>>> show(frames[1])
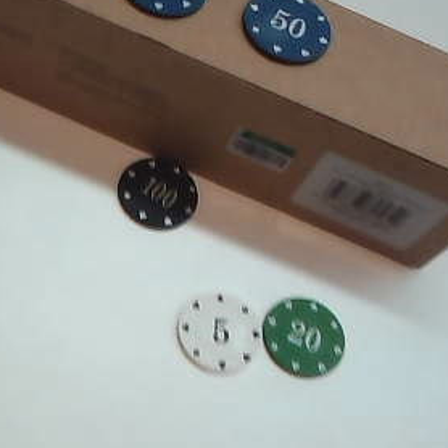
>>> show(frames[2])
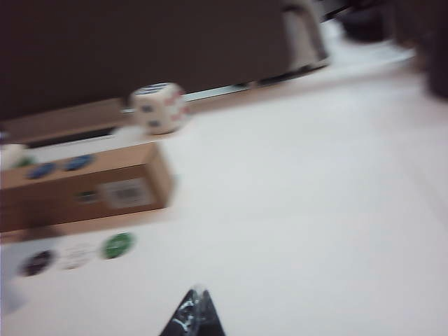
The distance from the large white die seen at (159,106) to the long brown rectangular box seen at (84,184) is 25 cm.
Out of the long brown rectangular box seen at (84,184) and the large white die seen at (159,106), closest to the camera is the long brown rectangular box.
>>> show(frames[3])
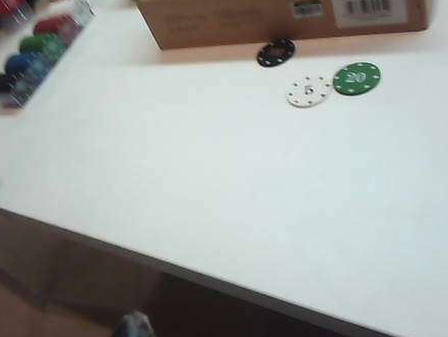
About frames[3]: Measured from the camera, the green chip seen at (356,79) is 39 cm away.
